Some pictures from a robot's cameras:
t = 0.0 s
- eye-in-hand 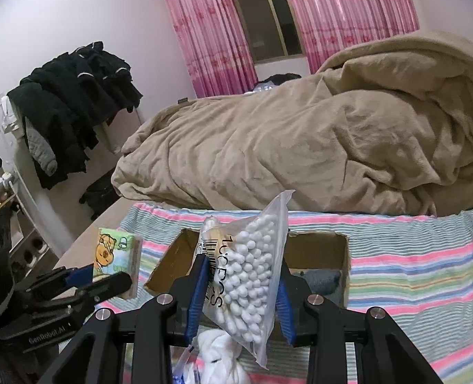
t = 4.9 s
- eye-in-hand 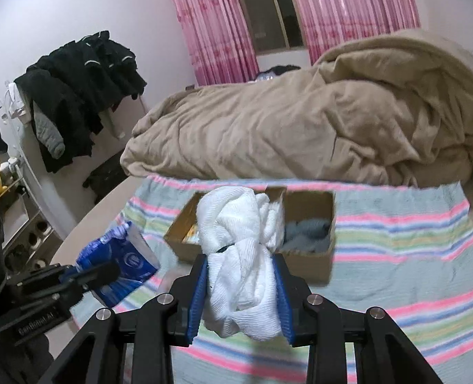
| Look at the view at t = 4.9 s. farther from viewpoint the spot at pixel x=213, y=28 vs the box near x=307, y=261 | spot at pixel x=213, y=28 |
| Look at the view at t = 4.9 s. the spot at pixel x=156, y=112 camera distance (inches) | 30 |
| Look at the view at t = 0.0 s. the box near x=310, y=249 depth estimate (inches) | 10 |
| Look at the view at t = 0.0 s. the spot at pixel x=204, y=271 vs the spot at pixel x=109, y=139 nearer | spot at pixel x=204, y=271 |
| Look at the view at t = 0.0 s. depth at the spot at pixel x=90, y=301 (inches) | 5 |
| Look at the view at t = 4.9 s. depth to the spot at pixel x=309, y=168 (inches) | 16 |
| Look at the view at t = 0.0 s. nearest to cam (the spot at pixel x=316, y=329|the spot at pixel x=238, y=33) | spot at pixel x=316, y=329 |
